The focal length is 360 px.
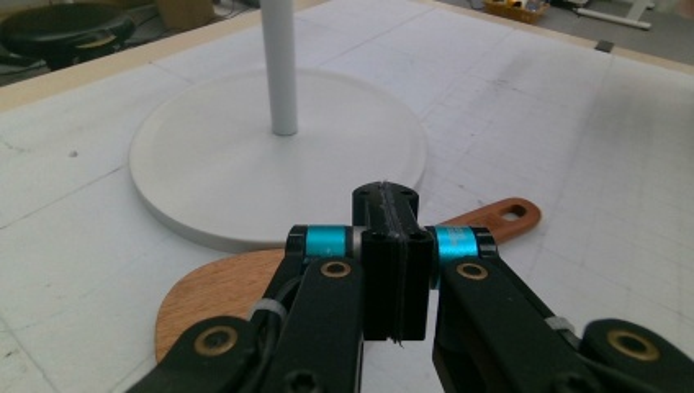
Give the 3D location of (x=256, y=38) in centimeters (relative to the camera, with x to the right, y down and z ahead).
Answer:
(-10.8, -18.6, 41.8)

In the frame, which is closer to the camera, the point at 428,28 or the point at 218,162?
the point at 218,162

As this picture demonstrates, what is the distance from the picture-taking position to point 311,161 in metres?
0.240

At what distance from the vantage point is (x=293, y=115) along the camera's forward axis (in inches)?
9.92

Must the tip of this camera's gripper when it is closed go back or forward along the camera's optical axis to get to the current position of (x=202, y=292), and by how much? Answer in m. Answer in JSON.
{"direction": "forward", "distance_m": 0.050}

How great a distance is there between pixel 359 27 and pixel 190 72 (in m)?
0.231

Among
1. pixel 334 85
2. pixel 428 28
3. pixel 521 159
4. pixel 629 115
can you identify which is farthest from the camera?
pixel 428 28

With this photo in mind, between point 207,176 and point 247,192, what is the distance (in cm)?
3.1

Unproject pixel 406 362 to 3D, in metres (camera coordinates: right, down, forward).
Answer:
(0.027, 0.074, 0.159)

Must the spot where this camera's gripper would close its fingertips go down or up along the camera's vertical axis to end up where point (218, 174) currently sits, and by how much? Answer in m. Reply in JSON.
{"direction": "up", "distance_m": 0.021}

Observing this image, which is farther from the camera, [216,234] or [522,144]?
[522,144]

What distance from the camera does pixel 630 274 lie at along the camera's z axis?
202 mm

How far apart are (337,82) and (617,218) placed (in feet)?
0.789

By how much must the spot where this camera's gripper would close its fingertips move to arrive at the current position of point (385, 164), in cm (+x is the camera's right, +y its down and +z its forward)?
(1.6, -2.9, 12.9)

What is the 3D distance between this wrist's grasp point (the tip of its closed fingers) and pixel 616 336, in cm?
7.1

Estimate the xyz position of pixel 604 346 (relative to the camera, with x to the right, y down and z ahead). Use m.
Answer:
(0.035, 0.021, 0.048)

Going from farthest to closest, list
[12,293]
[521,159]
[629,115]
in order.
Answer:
1. [629,115]
2. [521,159]
3. [12,293]

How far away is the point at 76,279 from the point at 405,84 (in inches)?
12.02

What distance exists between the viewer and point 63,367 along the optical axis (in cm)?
14.7

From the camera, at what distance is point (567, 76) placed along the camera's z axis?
0.397 m

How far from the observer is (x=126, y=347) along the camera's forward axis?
15.5 centimetres

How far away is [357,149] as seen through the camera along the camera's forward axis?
0.828 ft

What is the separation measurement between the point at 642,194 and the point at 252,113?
11.61 inches

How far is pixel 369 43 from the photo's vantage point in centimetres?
42.7

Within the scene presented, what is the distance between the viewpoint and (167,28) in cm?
200.1

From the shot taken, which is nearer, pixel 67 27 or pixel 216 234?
pixel 216 234

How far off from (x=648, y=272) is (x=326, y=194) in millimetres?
193
